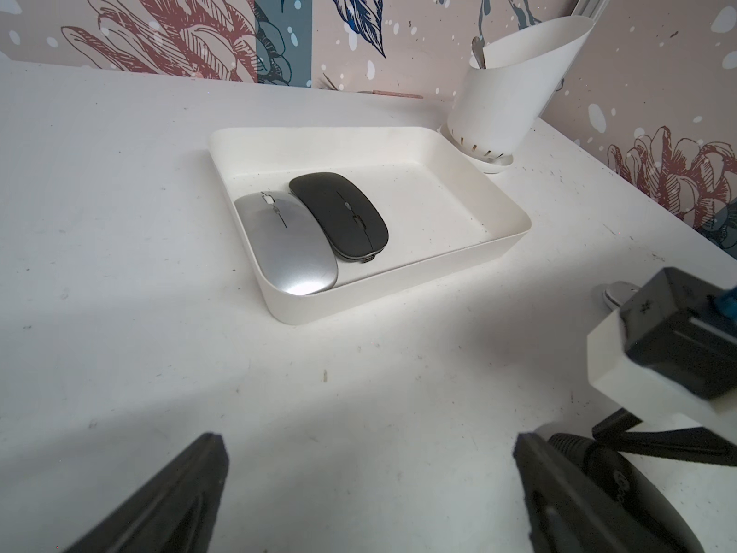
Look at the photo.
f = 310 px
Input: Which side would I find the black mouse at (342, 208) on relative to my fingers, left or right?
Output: left
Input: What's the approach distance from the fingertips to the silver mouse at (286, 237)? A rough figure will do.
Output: 6 inches
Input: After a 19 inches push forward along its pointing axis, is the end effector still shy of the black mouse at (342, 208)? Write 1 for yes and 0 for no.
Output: 0
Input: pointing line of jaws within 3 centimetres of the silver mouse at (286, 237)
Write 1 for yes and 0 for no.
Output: 0
